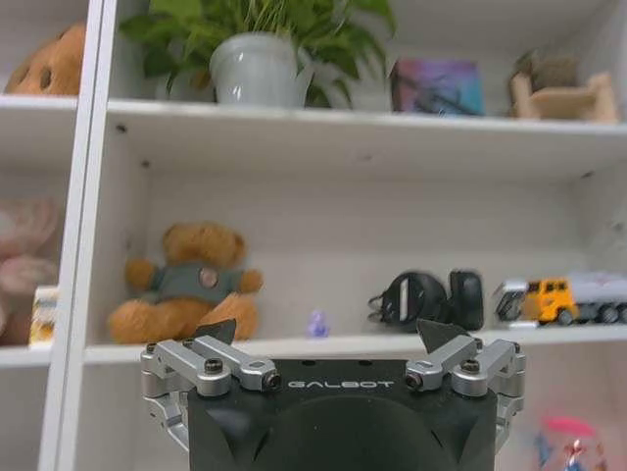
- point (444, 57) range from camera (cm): 93.8
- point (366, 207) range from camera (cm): 83.7
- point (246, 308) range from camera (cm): 57.3
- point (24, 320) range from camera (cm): 61.7
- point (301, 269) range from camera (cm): 78.8
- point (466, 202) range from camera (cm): 87.4
